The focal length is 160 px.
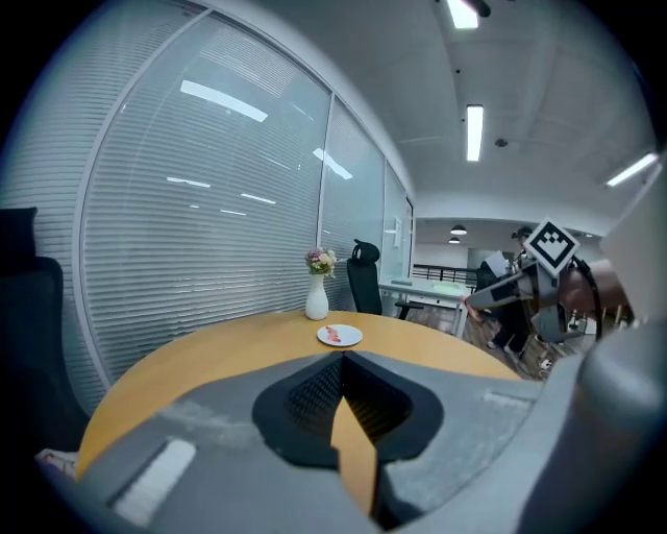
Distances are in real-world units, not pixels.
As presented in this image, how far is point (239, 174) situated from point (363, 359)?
2.632ft

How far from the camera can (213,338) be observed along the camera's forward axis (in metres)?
0.399

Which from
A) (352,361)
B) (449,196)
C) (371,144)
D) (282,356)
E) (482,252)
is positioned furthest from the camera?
(482,252)

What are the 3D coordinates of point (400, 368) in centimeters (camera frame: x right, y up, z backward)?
(3.7, -5.7, -7.8)

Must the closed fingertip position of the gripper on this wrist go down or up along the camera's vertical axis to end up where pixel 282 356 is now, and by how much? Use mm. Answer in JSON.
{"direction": "down", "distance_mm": 181}

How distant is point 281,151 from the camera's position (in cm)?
70.4

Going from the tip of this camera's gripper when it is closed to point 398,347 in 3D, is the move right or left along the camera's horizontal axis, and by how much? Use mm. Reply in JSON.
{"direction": "right", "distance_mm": 189}

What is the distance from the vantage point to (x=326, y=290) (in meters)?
1.092

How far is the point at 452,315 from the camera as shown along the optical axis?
2.774 meters

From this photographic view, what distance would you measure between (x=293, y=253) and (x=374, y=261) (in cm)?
67.8

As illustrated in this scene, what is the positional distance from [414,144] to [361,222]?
8.491 ft

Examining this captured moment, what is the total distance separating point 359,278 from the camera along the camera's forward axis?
1040 mm

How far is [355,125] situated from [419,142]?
1883mm

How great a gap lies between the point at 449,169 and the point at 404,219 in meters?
1.969

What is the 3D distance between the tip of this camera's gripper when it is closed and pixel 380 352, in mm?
391

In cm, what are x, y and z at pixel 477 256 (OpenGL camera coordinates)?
(385.9, 36.2, -342.0)

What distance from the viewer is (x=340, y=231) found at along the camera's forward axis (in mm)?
1158

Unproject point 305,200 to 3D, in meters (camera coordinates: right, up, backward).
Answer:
(-0.179, 0.407, -0.878)

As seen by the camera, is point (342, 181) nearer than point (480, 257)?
Yes

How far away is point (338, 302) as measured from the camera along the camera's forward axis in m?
1.218

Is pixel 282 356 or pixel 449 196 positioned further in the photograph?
pixel 449 196

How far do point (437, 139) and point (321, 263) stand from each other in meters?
3.309

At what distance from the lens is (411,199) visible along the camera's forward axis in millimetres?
2988

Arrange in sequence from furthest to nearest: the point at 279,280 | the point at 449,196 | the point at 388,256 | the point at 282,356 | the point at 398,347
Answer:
1. the point at 449,196
2. the point at 388,256
3. the point at 279,280
4. the point at 398,347
5. the point at 282,356

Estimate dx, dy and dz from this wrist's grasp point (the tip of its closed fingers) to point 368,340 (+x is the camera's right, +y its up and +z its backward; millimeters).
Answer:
(101, -187, -386)

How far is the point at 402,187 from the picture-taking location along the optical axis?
2486 millimetres

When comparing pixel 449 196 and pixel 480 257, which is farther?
pixel 480 257
